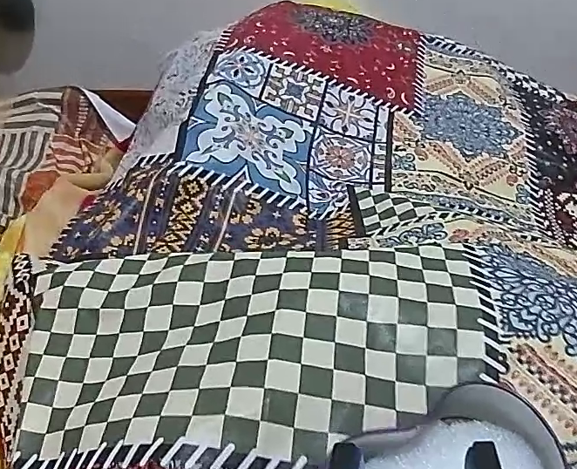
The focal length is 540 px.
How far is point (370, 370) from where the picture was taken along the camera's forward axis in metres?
0.24

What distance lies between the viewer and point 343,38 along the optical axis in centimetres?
65.2

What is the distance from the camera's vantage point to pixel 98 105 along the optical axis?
853mm

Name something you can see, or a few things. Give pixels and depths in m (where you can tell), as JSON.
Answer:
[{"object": "heart-shaped box", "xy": [506, 436]}, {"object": "patchwork bedspread", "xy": [258, 340], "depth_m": 0.240}]

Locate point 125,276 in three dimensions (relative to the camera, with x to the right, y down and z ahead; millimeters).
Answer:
(-96, 22, 305)

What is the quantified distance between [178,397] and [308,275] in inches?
3.60

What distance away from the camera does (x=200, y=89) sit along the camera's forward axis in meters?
0.54

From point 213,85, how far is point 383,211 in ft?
0.74

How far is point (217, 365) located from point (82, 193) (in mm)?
352

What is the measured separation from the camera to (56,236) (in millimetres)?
444

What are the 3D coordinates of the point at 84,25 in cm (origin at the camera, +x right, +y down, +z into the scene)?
(-61.5, -61.3, 140.3)

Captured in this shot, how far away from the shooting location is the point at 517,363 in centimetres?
23.6

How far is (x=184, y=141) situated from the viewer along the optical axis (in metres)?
0.49

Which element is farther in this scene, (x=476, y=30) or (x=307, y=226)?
(x=476, y=30)

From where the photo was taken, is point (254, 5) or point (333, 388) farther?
point (254, 5)

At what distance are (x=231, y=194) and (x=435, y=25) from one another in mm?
1081

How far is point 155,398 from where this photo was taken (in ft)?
0.74

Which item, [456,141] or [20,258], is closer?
[20,258]
